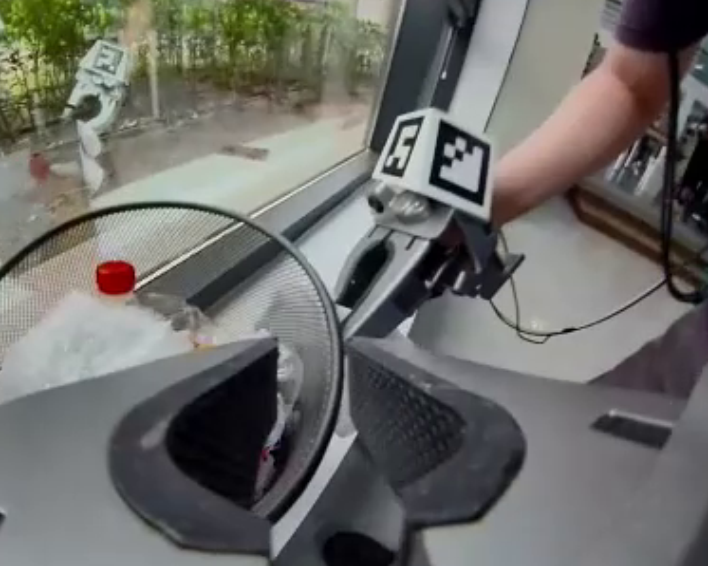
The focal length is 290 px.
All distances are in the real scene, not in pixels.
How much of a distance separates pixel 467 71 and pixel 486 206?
1.40 meters

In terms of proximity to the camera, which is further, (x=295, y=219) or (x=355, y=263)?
(x=295, y=219)

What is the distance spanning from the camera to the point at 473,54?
3.434 feet

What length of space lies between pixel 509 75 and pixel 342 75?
3.529ft

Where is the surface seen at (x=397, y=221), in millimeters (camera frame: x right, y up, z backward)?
(36, 48, -227)

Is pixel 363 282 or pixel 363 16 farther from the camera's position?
pixel 363 16

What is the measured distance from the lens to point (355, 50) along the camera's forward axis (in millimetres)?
509

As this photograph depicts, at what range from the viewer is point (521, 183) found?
0.778ft

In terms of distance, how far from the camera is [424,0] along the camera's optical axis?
47.0cm

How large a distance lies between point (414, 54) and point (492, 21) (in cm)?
85.6

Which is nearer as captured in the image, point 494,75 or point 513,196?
point 513,196

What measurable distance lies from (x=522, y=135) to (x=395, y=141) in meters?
1.42

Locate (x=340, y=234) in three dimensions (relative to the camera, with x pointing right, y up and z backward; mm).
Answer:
(-27, 100, -595)

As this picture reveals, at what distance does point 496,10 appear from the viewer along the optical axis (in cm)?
87.7

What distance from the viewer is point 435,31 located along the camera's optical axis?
1.690ft

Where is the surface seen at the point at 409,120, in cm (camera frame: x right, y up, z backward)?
(4.7, 12.4, -20.0)

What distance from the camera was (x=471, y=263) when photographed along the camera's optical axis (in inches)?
8.43

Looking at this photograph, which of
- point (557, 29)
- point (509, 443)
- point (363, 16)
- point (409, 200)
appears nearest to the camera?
point (509, 443)

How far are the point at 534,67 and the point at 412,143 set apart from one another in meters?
1.45

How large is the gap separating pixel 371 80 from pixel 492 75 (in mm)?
897

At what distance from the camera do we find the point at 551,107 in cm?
108.5

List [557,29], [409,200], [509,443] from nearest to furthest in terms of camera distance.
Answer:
[509,443]
[409,200]
[557,29]

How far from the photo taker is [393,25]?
0.53 m
